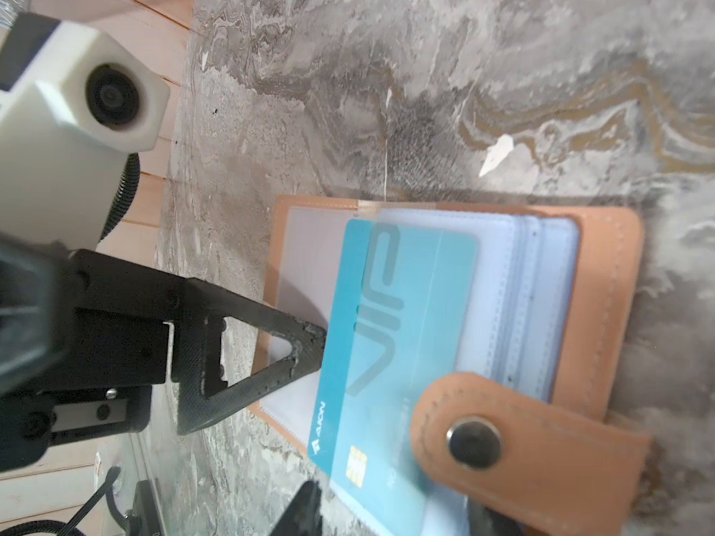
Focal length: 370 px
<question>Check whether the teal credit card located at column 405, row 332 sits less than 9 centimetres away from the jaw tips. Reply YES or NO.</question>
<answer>YES</answer>
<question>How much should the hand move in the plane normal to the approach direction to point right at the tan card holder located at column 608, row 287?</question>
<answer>Right: 4.5 centimetres and up: 5.3 centimetres</answer>
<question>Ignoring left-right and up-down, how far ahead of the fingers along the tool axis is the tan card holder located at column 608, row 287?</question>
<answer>1.0 centimetres</answer>
